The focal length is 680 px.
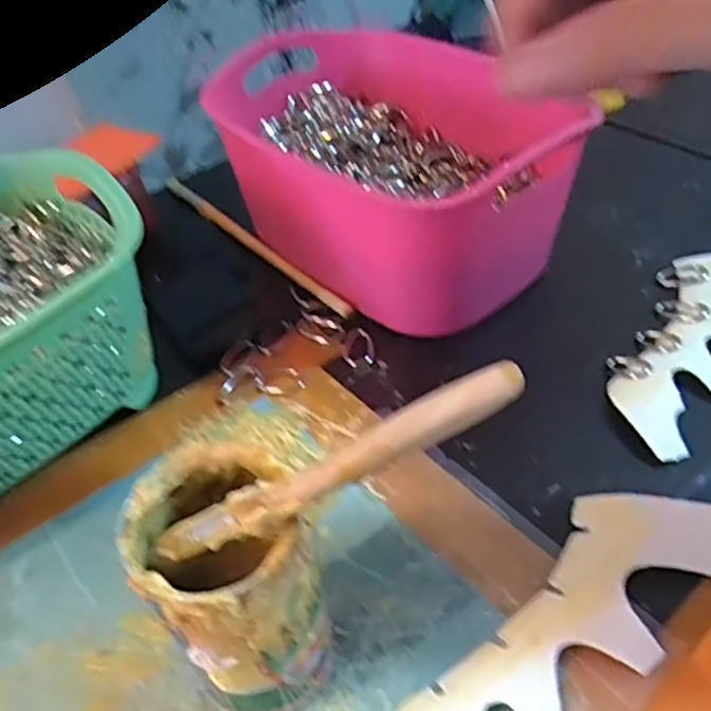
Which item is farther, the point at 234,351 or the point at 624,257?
the point at 624,257

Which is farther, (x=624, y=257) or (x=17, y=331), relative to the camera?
(x=624, y=257)

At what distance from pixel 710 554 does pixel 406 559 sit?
0.151 metres

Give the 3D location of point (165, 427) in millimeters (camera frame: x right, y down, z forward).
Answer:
(-122, 47, 438)

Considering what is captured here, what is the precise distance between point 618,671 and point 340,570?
13.9 cm

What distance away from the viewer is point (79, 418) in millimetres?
409

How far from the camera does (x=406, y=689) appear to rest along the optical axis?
311 millimetres

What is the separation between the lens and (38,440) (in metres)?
0.391

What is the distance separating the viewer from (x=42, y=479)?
420mm

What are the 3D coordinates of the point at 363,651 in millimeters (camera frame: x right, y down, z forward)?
(4, 141, 325)

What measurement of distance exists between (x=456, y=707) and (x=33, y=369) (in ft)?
0.877

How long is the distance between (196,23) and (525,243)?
19.75 inches

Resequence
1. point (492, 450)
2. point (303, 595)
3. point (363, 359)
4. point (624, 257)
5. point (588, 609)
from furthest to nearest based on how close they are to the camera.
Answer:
point (624, 257)
point (363, 359)
point (492, 450)
point (588, 609)
point (303, 595)

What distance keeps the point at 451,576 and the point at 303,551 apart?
0.431 feet

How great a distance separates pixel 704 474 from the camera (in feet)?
1.251

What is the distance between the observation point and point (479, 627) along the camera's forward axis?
1.077ft

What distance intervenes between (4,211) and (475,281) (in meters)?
0.329

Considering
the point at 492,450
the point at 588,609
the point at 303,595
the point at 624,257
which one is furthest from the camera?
the point at 624,257

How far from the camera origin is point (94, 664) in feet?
1.078

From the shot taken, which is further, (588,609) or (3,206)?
(3,206)

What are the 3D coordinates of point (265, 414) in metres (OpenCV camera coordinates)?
(-0.058, 0.038, 0.437)

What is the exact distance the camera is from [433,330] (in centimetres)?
47.2

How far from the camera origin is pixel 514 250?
0.458 metres
